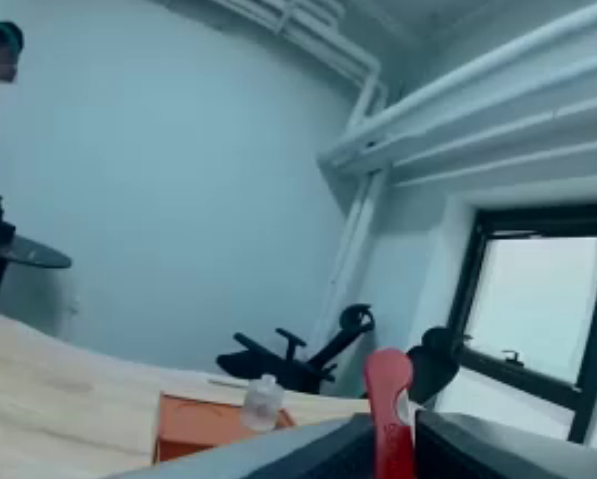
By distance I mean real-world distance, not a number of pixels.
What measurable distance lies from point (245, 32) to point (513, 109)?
7.037 feet

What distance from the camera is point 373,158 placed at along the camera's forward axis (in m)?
2.198

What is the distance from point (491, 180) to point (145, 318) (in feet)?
7.659

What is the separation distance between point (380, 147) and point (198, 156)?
125.5 centimetres

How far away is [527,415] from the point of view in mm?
1177

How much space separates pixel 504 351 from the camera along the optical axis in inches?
56.52

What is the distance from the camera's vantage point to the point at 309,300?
2618mm

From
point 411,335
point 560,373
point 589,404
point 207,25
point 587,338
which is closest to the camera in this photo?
point 589,404

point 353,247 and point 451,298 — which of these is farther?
point 353,247

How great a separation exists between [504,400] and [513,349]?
262 millimetres

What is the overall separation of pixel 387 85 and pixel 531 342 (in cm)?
218.5

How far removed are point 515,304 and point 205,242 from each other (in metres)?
2.009

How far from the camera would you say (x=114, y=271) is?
7.259 feet

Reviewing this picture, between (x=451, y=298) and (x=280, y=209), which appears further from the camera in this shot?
(x=280, y=209)

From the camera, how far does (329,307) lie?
2.244 metres

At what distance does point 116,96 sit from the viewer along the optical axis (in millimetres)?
2175

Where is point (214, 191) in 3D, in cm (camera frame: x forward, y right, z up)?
(240.5, -59.8, 33.4)

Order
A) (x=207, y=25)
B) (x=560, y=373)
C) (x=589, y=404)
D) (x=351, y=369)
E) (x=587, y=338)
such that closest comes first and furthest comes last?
(x=589, y=404)
(x=587, y=338)
(x=560, y=373)
(x=351, y=369)
(x=207, y=25)

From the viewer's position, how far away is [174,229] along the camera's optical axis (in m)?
2.328

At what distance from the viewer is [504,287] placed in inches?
61.86

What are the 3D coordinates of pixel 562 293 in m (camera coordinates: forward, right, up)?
(1.235, 1.209, -0.256)

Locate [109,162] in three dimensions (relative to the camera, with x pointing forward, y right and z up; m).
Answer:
(2.182, -1.265, 0.501)
